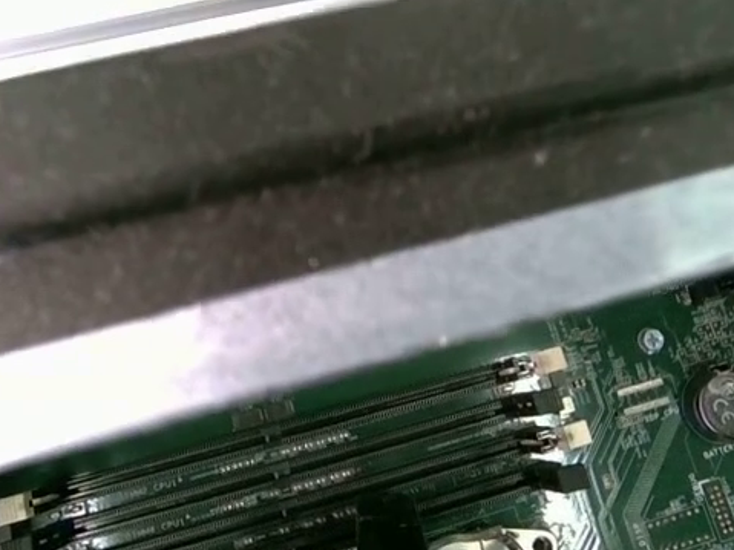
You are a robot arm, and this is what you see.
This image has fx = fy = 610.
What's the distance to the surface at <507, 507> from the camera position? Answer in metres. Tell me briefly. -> The camera is separated from the surface at <507, 507> by 0.171 metres.
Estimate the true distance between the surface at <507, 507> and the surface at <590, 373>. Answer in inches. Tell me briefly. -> distance from the surface at <507, 507> to the surface at <590, 373> is roughly 1.9 inches
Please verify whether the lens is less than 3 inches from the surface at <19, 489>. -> no
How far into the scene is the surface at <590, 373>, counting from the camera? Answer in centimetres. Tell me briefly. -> From where the picture was taken, the surface at <590, 373> is about 18.4 centimetres away.
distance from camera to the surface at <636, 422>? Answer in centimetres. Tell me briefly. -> The camera is separated from the surface at <636, 422> by 18.2 centimetres.
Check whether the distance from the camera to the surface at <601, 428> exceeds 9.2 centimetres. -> yes
